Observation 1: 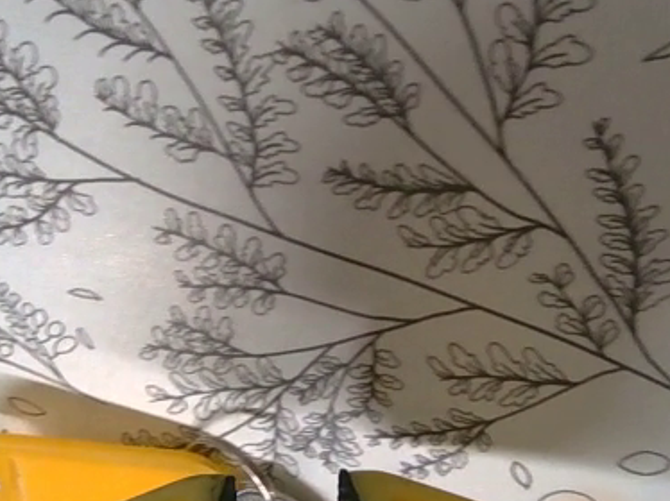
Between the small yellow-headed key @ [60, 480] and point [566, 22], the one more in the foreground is point [566, 22].
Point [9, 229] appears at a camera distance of 0.10 m.
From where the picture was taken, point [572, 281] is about 0.09 m away.
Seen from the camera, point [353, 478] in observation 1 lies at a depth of 0.09 m.
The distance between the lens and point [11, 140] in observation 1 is 0.09 m.
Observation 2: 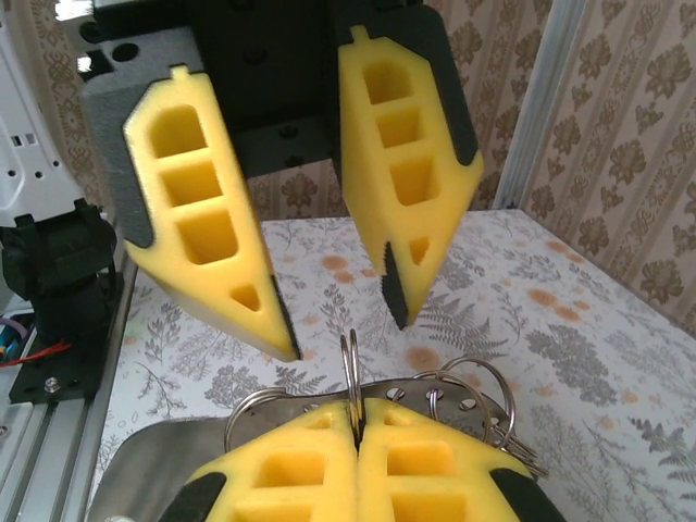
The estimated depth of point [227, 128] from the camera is 0.13 m.
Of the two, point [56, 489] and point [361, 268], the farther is point [361, 268].
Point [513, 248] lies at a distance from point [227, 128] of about 0.67 m.
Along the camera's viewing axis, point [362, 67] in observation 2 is 0.10 m out.
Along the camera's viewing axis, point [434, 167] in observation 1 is 0.09 m out.
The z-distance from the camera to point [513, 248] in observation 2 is 0.73 m.
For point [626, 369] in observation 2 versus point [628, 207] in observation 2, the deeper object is point [628, 207] in observation 2.
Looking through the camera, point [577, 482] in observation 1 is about 0.10 m away.
